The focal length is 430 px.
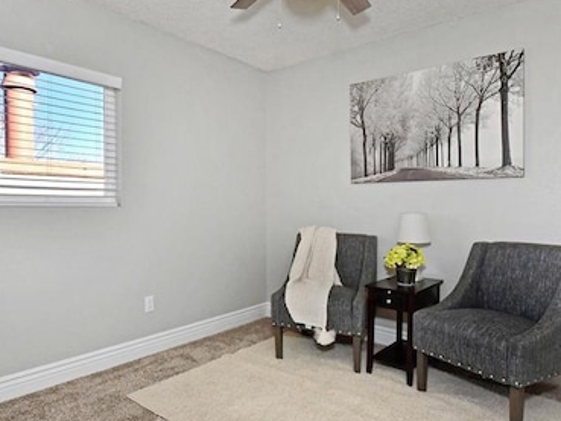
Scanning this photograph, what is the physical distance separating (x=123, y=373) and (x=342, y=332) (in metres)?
1.53

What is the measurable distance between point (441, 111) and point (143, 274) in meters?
2.55

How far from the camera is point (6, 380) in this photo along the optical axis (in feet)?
7.89

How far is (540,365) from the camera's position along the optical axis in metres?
2.25

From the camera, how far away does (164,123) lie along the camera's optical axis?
3338 millimetres

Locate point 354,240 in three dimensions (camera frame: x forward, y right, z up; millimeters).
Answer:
(3486, 582, -243)

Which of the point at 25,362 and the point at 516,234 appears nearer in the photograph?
the point at 25,362

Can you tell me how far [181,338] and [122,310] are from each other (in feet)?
2.03

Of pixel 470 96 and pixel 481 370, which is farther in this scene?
pixel 470 96

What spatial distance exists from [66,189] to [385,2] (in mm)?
2473

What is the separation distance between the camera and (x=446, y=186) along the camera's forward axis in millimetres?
3296

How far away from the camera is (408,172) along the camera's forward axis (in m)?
3.46

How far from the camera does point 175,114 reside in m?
3.42

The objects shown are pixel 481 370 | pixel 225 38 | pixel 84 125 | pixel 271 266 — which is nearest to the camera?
pixel 481 370

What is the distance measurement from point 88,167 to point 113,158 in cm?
20

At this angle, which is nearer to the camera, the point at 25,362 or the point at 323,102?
the point at 25,362

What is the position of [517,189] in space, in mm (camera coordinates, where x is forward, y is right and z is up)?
(3014, 1581, 144)

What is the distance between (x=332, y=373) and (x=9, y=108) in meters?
2.65

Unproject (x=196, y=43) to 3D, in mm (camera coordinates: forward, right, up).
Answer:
(3555, -718, 1414)

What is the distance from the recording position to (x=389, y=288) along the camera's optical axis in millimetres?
2965

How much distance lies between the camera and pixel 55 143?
8.67ft

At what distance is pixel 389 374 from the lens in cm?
293

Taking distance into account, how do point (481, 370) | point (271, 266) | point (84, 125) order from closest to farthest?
point (481, 370) < point (84, 125) < point (271, 266)
